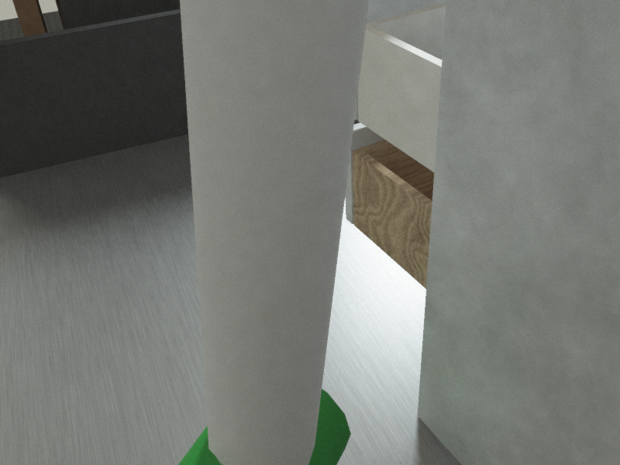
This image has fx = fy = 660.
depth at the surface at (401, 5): 560 mm
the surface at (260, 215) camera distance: 294 mm
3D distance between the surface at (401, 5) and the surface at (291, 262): 332 mm
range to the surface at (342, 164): 299 mm
